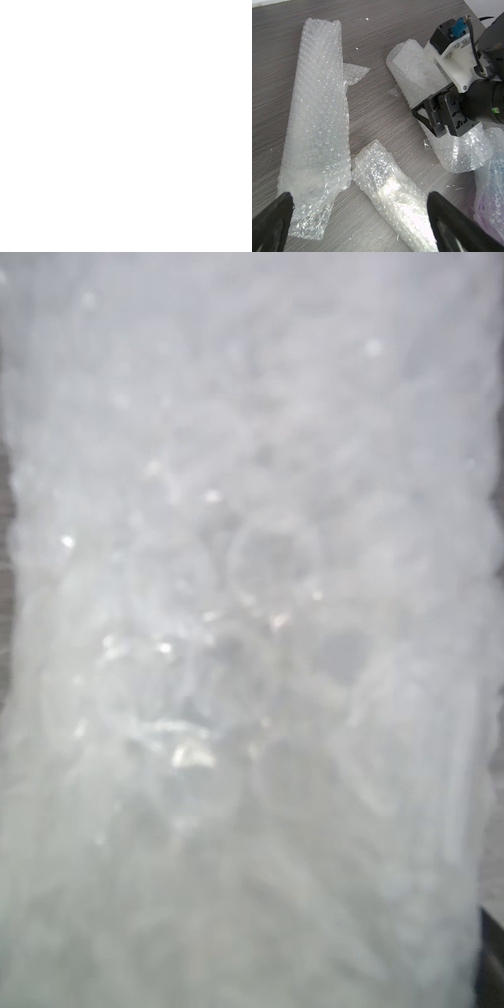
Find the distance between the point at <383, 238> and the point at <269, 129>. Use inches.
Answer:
Close to 10.6 inches.
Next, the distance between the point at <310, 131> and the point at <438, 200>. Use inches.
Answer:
About 5.8 inches apart.
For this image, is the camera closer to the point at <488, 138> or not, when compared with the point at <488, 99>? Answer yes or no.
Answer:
no
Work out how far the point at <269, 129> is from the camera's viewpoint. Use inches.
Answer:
The camera is 9.0 inches from the point at <269, 129>.
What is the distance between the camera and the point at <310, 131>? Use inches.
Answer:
6.7 inches.
